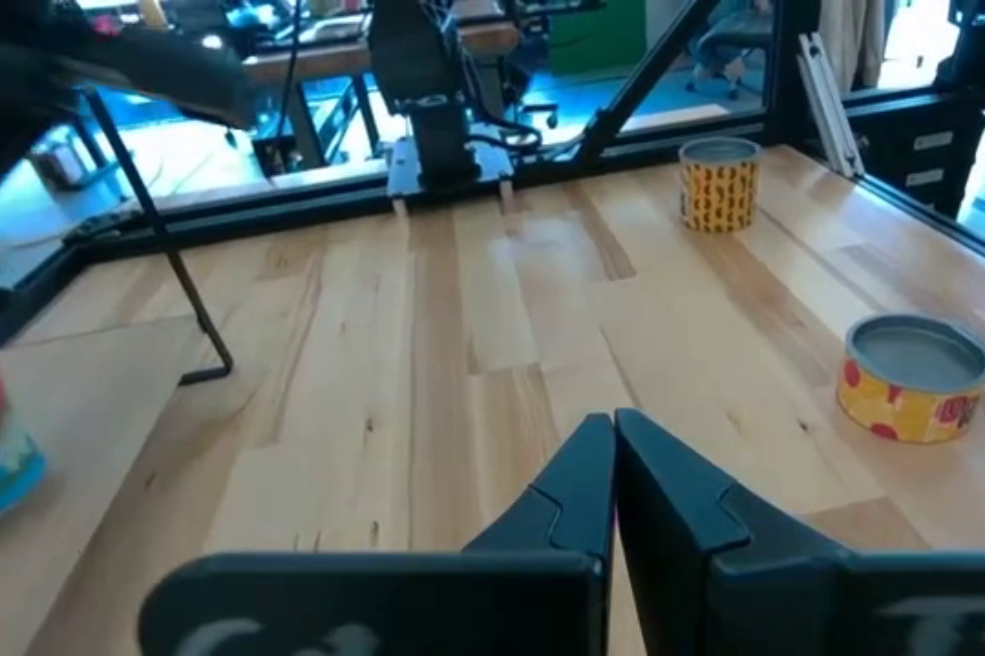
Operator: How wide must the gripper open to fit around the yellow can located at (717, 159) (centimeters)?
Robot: About 5.8cm
